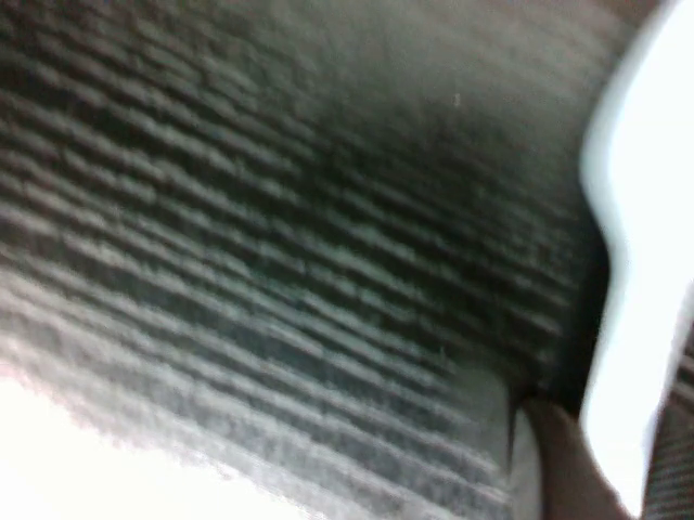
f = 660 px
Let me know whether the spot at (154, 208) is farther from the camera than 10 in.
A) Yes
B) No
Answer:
B) No
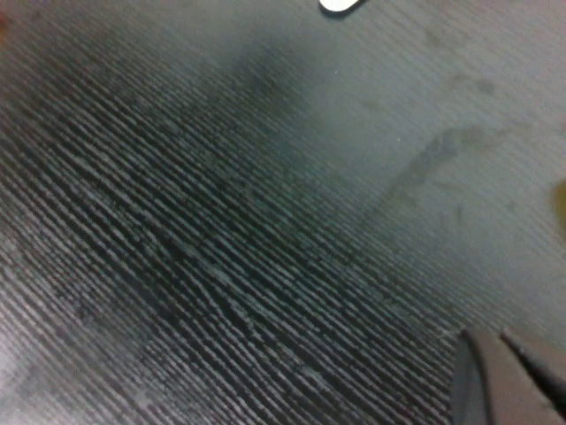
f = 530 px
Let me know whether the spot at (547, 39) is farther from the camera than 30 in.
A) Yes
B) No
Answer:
B) No
